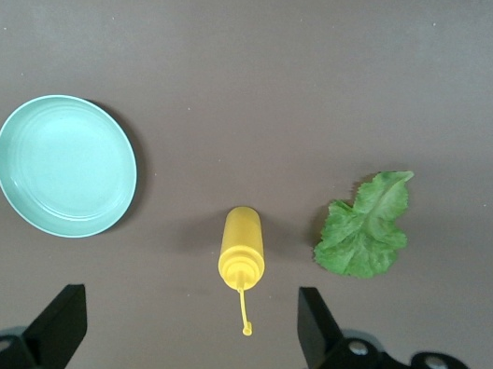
Q: To swap the places of the green lettuce leaf and the yellow squeeze bottle at <241, 245>, which way in the image must the green lettuce leaf move, right or left?
A: left
B: right
A: A
Q: If the arm must stay on the far side of the yellow squeeze bottle at <241, 245> from the green lettuce leaf, which side of the yellow squeeze bottle at <241, 245> should it be on, right or left?
A: right
B: left
A: B
Q: Would the horizontal pixel coordinate of the centre be larger than that of the mint green plate at <65, 165>?
A: yes
B: no
A: A
